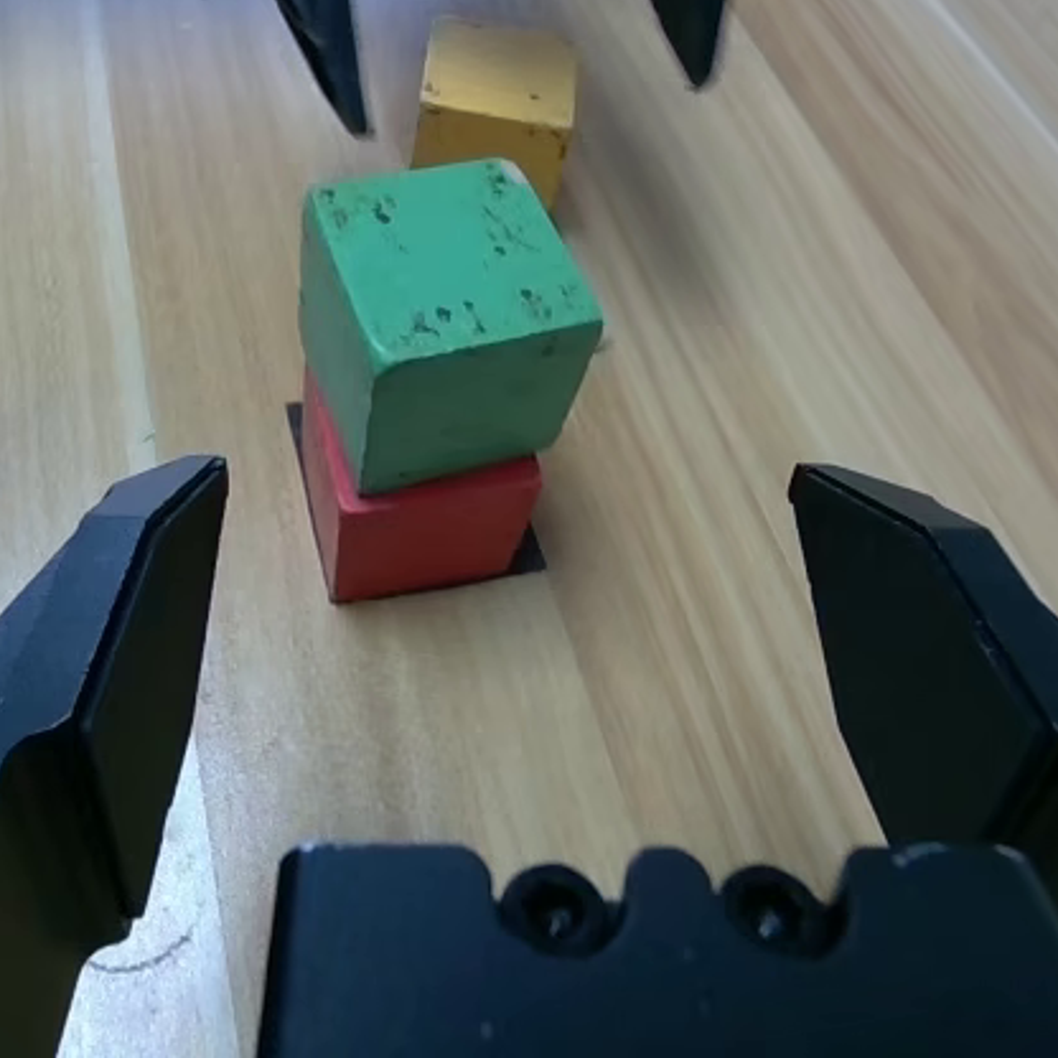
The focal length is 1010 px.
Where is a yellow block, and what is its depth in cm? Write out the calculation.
Position in the image: (499, 85)
Edge pixels: (424, 95), (571, 125)
Size in pixels = √((571 − 424)² + (125 − 95)²) = 150 px
Actual size ≈ 3.8 cm
Distance = focal length × actual size / size in pixels = 1010 × 3.8 / 150 = 25.6 cm
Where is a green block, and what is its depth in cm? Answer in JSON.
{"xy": [448, 309], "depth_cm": 16.1}
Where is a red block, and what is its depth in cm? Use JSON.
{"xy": [448, 530], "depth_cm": 19.8}
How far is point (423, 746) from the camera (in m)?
0.201
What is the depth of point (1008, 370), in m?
0.281
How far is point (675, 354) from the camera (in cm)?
26.8
